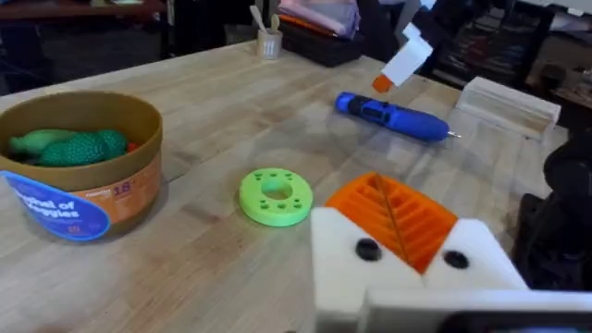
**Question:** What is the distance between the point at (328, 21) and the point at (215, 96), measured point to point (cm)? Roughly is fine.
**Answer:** 38 cm.

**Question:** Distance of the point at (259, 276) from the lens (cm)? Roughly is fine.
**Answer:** 33 cm.

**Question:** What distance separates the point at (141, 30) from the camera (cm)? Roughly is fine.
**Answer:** 314 cm.

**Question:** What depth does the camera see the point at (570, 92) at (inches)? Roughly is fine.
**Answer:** 59 in.

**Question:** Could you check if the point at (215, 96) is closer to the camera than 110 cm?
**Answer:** Yep.

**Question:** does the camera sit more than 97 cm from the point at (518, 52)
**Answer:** Yep.

